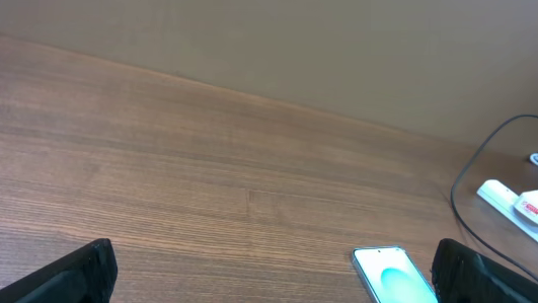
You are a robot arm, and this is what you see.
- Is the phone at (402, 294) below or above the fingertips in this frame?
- In the frame, the phone at (402, 294) is below the fingertips.
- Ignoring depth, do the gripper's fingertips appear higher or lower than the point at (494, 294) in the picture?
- In the picture, the gripper's fingertips appear higher than the point at (494, 294).
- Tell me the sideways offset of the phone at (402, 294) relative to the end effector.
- 11.9 centimetres right, more or less.
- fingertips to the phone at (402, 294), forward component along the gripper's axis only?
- It's 14.5 centimetres.
